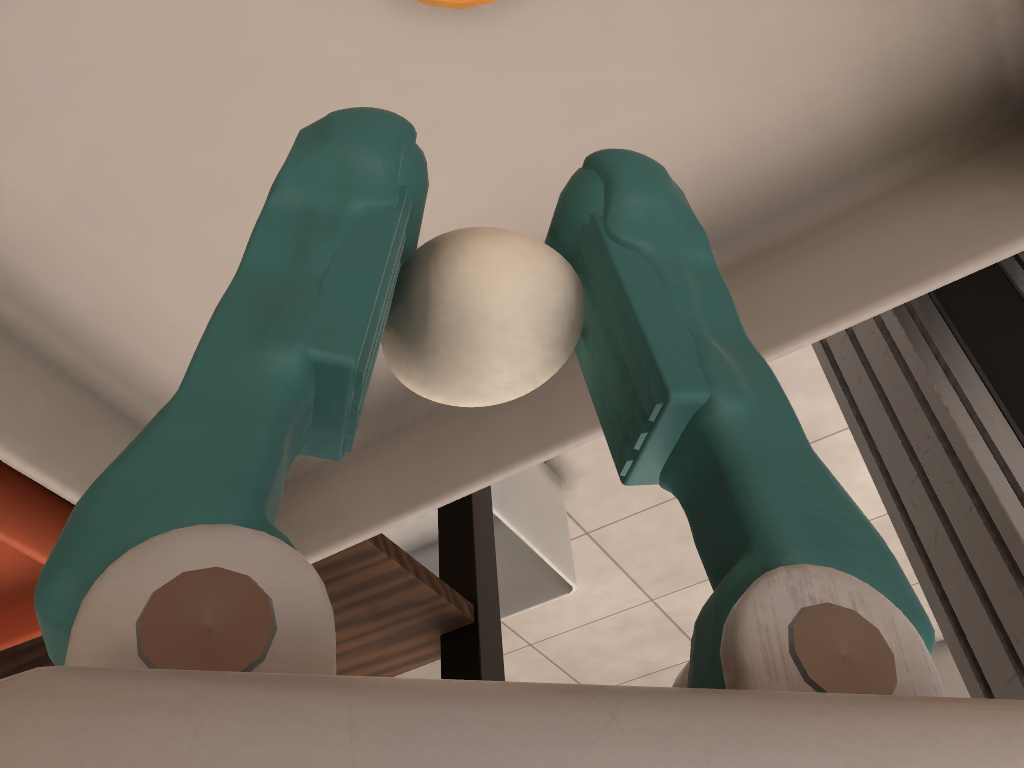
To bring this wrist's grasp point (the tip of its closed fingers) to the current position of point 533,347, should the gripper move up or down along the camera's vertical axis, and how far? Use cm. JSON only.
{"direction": "down", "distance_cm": 2.0}

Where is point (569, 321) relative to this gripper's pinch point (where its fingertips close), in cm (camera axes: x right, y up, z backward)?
(1.0, -1.6, 1.2)

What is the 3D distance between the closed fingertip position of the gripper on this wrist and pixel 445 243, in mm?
15

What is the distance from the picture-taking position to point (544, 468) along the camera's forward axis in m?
1.556

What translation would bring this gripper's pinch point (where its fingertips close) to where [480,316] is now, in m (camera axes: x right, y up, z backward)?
(0.000, -0.016, 0.017)

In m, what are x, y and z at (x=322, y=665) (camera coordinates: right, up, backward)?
(-0.013, -0.020, -0.064)

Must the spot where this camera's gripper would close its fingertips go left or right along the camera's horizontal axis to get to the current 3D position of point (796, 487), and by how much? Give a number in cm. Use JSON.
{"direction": "right", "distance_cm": 3.1}

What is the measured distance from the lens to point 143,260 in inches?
10.53

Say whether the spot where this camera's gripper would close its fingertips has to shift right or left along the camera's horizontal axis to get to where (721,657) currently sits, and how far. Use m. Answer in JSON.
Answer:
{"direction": "right", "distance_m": 0.021}

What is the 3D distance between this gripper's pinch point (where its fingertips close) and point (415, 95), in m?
0.129

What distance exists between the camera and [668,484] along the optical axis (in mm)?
102

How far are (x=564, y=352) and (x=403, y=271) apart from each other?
0.022 meters

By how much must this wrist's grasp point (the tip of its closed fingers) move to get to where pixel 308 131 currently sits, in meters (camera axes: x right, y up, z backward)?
(-0.020, 0.006, 0.015)

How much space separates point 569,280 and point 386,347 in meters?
0.026

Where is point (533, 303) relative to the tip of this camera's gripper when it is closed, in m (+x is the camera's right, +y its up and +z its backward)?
(0.006, -0.015, 0.016)

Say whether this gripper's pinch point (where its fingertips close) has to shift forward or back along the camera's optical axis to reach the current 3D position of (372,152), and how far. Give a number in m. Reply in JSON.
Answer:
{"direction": "back", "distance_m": 0.018}

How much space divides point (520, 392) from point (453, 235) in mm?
21

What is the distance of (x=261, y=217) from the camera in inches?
3.85

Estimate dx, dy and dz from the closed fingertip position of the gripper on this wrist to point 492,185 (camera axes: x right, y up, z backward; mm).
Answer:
(-2, 33, -138)

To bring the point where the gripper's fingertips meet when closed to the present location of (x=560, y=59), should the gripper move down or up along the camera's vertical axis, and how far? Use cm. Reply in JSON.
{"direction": "up", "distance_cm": 5.9}
